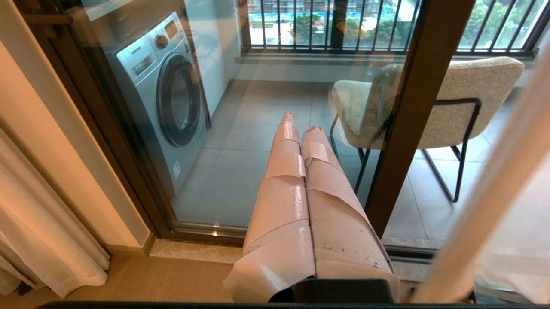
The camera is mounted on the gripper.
point column 124, row 136–the door seen at column 413, row 107 distance ... 860 mm
farther one between point column 404, row 205 and the door seen at column 413, row 107 ... Point column 404, row 205
point column 175, row 182 observed depth ... 1118 mm
